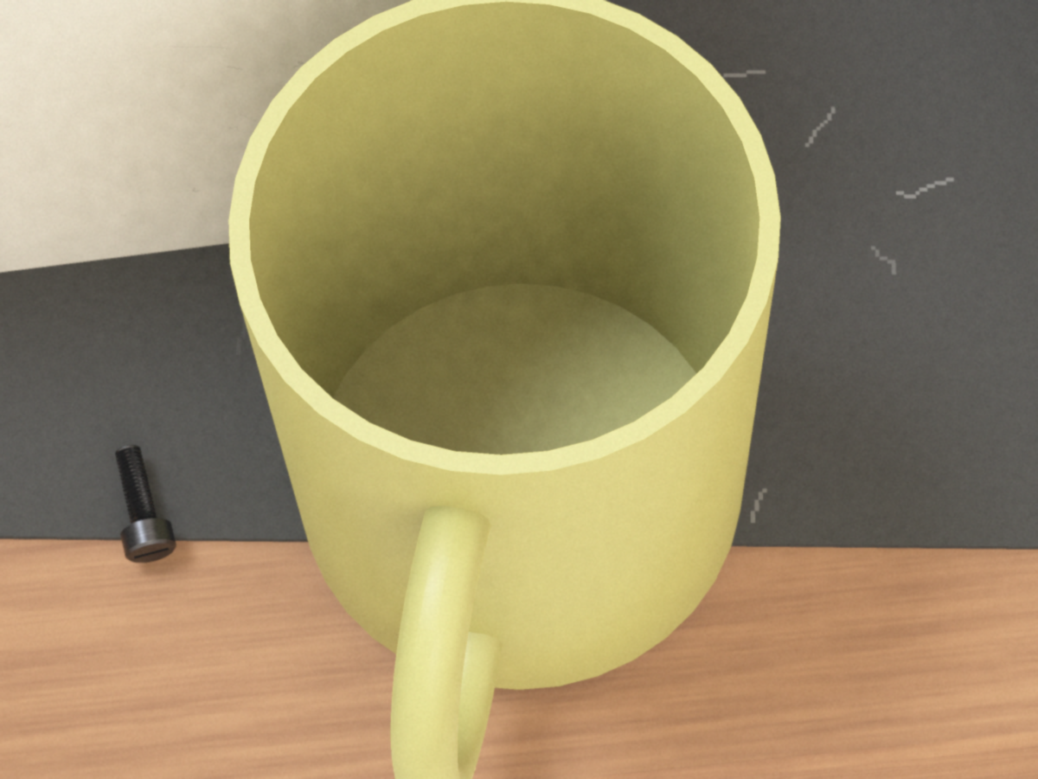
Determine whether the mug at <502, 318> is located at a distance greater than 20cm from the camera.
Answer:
Yes
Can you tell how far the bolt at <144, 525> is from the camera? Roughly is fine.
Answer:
45cm
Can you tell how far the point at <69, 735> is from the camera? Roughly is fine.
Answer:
45cm
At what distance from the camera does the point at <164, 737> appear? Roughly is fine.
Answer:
45cm
